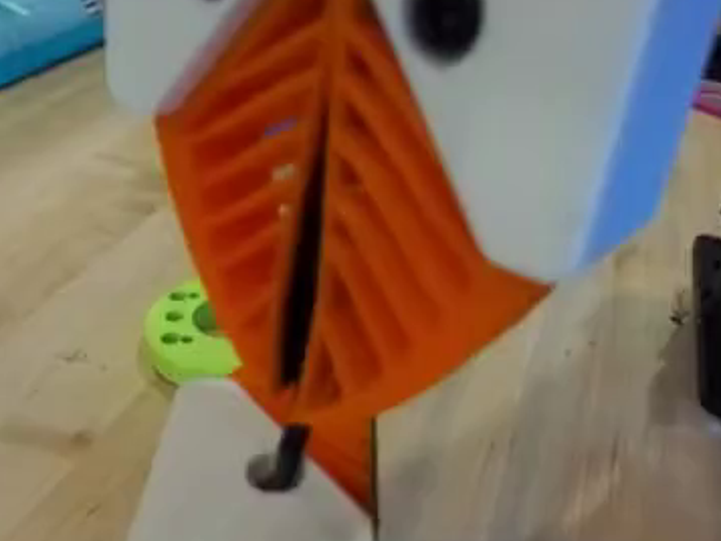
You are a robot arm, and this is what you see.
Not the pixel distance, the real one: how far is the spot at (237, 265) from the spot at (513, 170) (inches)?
about 2.5 inches
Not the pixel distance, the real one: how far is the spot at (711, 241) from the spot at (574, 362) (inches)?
about 7.7 inches
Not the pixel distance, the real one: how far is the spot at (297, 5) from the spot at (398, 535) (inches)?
about 10.8 inches
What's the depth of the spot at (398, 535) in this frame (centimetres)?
about 33.4 centimetres
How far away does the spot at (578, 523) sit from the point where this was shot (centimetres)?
about 34.7 centimetres
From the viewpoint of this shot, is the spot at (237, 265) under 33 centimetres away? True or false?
true
